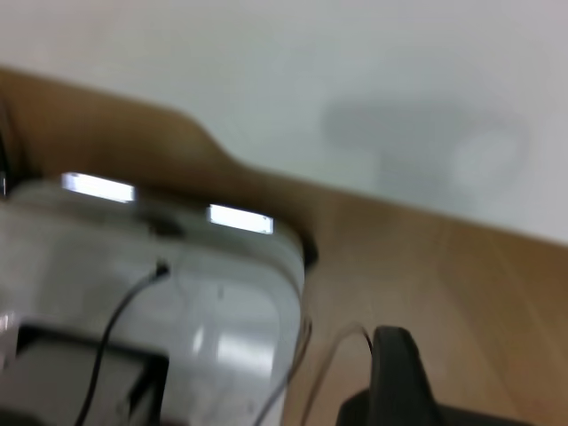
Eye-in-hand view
direct distance the surface at (378, 355)–the surface at (162, 245) = 0.289 meters
direct distance the surface at (258, 59)–the surface at (314, 238) = 0.135 meters
direct distance the surface at (436, 80)–the surface at (172, 277) = 0.227 meters
measured depth of the surface at (314, 238) = 0.403 meters
farther one between the surface at (378, 355) and the surface at (436, 80) = the surface at (436, 80)
viewer distance to the surface at (162, 245) = 0.379 meters
the surface at (258, 59) camera depth = 0.376 meters
